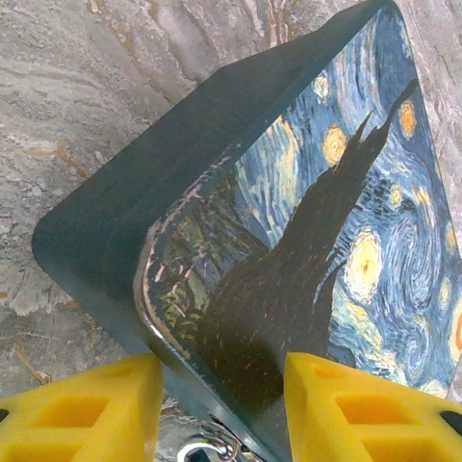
Q1. In the wrist camera, up or down from the end effector centerline, how far is the box at (x=319, y=221) (centimetres)?
A1. 3.0 cm up.

Q2. How should I move, left or right, to get my gripper in line with the box at (x=319, y=221)?
A2. Right.

Q3. Approach-axis distance from fingertips to the box at (x=319, y=221), please. In centimetres, please.
A3. ~2.5 cm.

